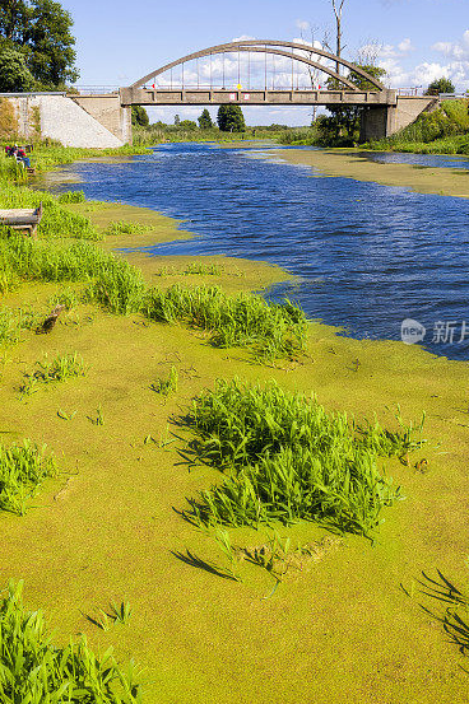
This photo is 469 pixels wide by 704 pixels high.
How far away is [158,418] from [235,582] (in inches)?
80.1

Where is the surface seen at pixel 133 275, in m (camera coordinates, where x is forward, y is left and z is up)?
(8.87, 1.56, 1.19)

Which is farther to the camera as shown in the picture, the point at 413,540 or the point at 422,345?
the point at 422,345

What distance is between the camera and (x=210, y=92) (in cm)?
6624

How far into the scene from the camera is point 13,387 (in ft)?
18.5

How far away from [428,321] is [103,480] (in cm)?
560

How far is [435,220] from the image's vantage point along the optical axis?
17405 millimetres

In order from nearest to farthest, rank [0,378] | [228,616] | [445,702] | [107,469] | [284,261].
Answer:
[445,702], [228,616], [107,469], [0,378], [284,261]

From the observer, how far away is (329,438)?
4.24 meters

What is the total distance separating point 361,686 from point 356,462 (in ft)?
5.20

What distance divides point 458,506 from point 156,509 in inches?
80.3

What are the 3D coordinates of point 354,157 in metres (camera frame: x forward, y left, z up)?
(54.21, -11.66, 18.89)

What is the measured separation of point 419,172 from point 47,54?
5787cm

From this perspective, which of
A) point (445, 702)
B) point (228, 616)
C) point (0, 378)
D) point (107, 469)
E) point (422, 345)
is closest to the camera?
point (445, 702)

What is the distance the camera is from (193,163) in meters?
53.4

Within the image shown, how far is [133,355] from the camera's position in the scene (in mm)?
6514

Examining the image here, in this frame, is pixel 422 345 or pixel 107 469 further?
pixel 422 345

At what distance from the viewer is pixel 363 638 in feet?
9.46

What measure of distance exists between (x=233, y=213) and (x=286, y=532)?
1783 cm

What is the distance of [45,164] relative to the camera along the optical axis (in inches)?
1598

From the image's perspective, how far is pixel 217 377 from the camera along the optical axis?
5947 mm

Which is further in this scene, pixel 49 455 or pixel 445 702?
pixel 49 455

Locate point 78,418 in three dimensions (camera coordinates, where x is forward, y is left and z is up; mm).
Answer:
(5061, 1350, -570)
